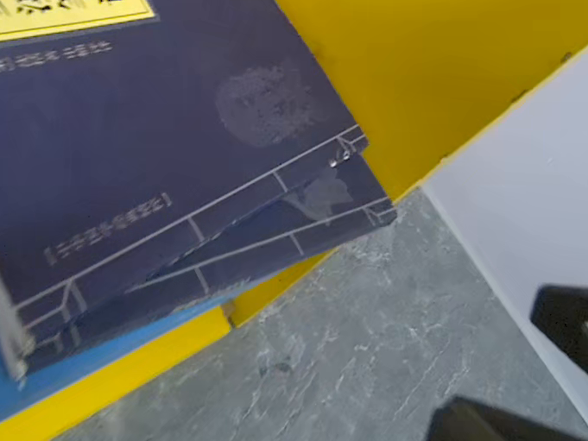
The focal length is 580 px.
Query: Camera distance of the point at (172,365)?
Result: 35.1 cm
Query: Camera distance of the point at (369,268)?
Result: 50.4 cm
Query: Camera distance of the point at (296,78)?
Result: 26.7 cm
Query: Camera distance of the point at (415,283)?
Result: 53.0 cm
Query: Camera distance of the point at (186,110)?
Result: 21.7 cm
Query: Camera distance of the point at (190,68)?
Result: 22.6 cm
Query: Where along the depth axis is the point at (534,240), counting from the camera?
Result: 59.1 cm
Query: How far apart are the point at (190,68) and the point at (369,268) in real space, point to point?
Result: 30.8 cm
